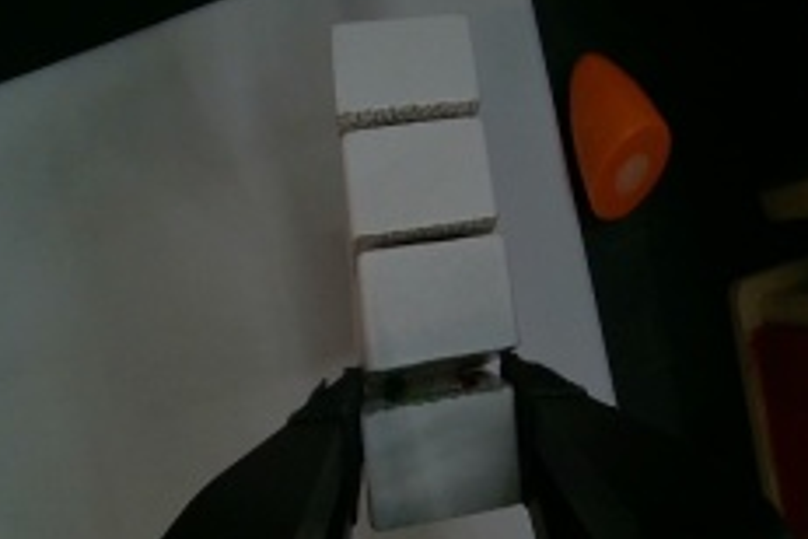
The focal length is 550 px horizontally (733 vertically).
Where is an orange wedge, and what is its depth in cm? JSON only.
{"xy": [620, 120], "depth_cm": 18.1}
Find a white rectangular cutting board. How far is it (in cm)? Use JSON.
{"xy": [169, 295], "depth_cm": 18.4}
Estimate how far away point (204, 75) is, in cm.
18.5
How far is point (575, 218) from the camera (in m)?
0.195
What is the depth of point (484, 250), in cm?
11.3
